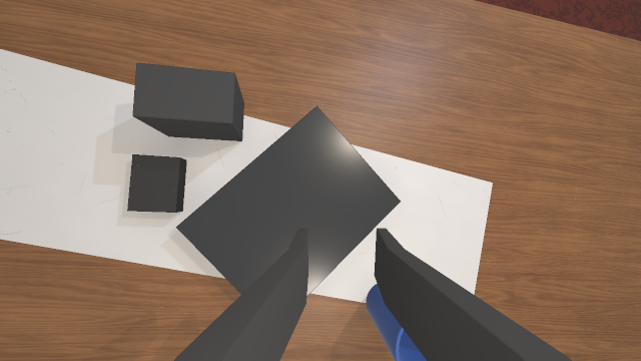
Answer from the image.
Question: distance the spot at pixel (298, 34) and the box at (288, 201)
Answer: Approximately 22.4 cm.

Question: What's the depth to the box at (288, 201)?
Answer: It's 31.2 cm away.

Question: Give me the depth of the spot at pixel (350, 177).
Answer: About 32.7 cm.

